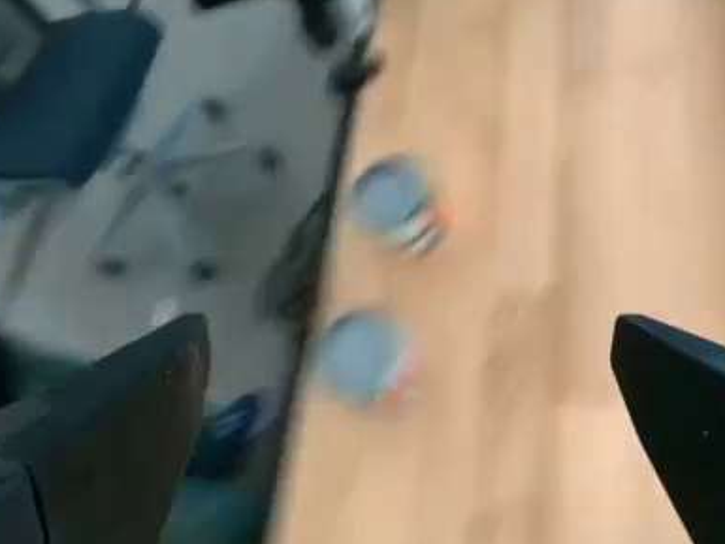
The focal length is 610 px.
Question: By how much should the gripper move forward to bring its tips level with the can at (398, 211)?
A) 0.218 m B) 0.347 m
Answer: B

